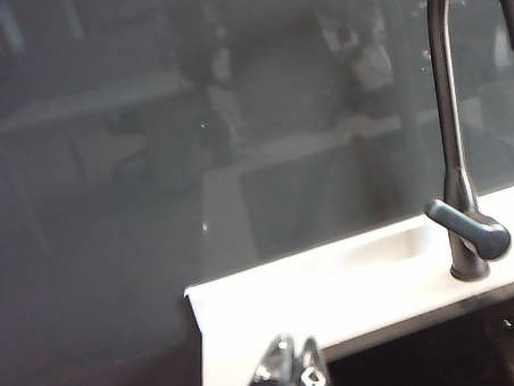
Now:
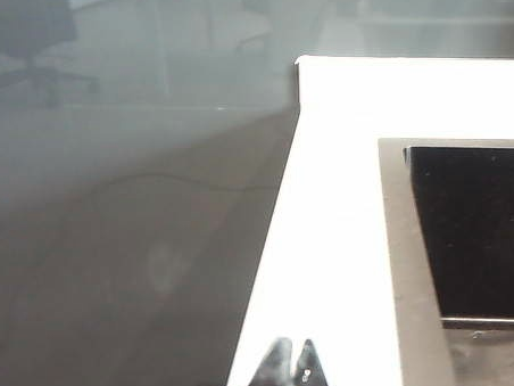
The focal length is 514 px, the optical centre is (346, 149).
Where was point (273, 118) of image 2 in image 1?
[175, 351]
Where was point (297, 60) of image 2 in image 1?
[186, 292]
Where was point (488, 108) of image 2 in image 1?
[375, 275]
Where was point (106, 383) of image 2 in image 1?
out of view
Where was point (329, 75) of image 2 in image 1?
[220, 296]
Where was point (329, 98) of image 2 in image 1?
[226, 316]
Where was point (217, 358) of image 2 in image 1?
out of view
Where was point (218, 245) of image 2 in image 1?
out of view
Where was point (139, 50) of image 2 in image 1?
[16, 339]
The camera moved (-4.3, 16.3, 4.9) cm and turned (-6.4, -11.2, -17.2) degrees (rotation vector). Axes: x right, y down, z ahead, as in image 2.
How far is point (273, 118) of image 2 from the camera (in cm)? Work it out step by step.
In image 1: (175, 351)
Lens distortion: small
Without the rotation = (175, 351) rotated by (6.4, 11.2, 17.2) degrees = (244, 240)
Shift in y = 240 - 118 = 122 px
Pixels from centre = 240 - 149 = 91 px
Depth = (focal length · move down - pixels from centre · move ahead) / shift = (514 · 16.3 - 91 · 4.9) / 122 = (8378.2 - 445.9) / 122 = 7932.3 / 122 = 65.0 cm
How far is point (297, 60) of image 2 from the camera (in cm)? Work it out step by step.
In image 1: (186, 292)
Lens distortion: small
Without the rotation = (186, 292) rotated by (6.4, 11.2, 17.2) degrees = (268, 192)
Shift in y = 192 - 60 = 132 px
Pixels from centre = 192 - 149 = 43 px
Depth = (focal length · move down - pixels from centre · move ahead) / shift = (514 · 16.3 - 43 · 4.9) / 132 = (8378.2 - 210.7) / 132 = 8167.5 / 132 = 61.9 cm
